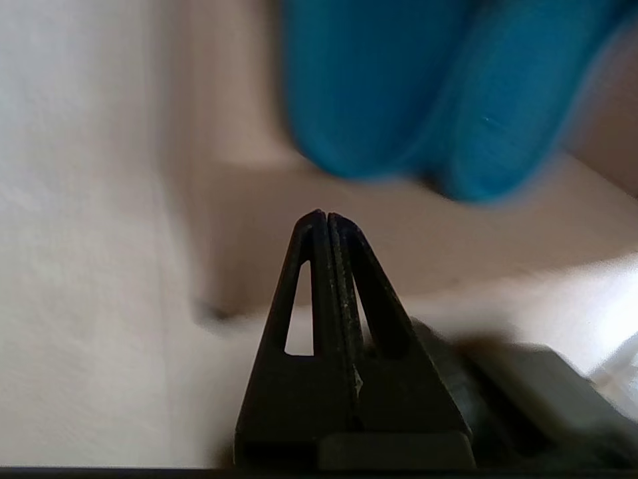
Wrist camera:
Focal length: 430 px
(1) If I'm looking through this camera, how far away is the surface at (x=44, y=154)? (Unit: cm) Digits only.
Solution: 22.2
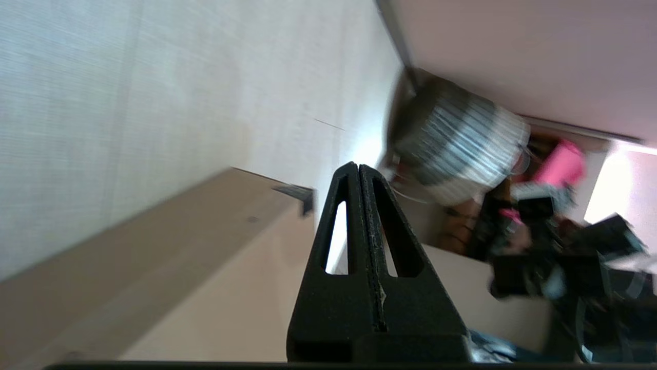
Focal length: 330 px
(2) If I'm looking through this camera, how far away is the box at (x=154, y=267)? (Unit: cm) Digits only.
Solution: 25.3
